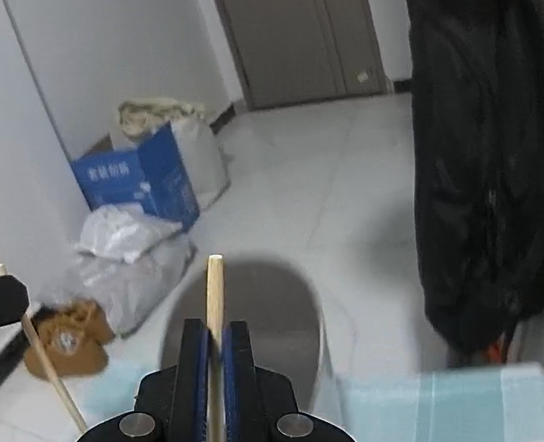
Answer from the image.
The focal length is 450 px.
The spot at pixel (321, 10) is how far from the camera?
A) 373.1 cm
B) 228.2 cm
B
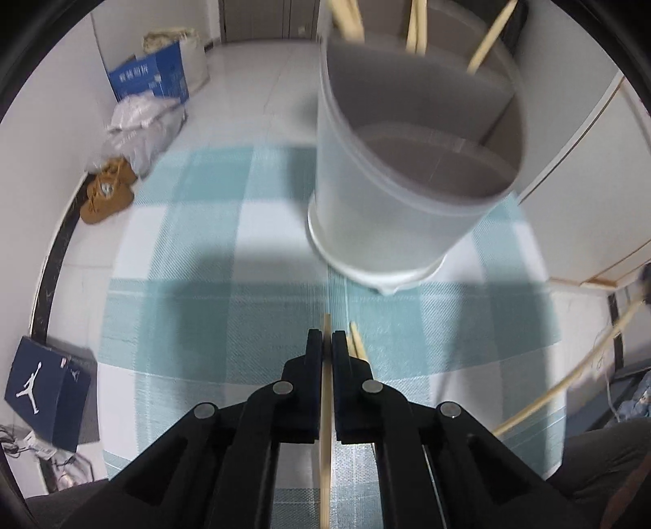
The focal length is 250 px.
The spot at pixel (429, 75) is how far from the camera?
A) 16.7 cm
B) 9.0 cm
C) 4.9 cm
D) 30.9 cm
B
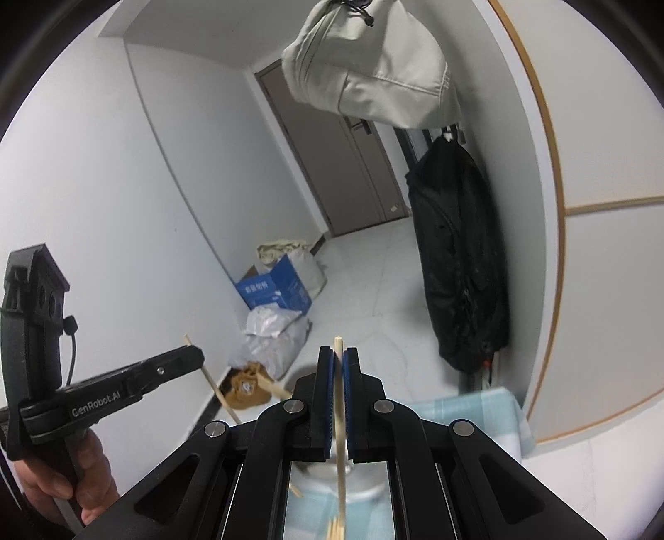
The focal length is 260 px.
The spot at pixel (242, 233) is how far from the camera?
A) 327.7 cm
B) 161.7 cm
B
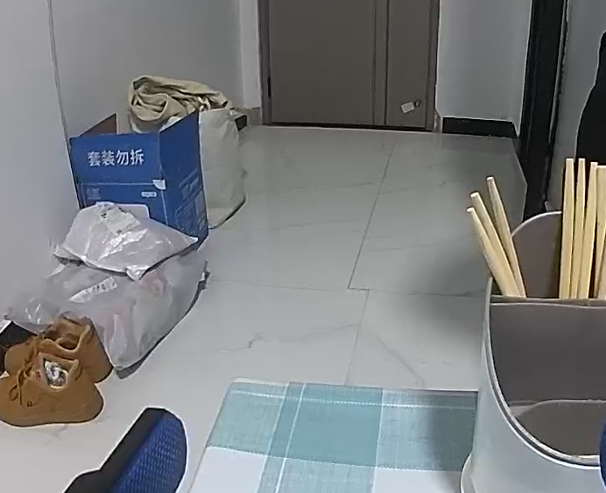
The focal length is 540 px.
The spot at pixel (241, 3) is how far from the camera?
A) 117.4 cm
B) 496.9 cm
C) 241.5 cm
C
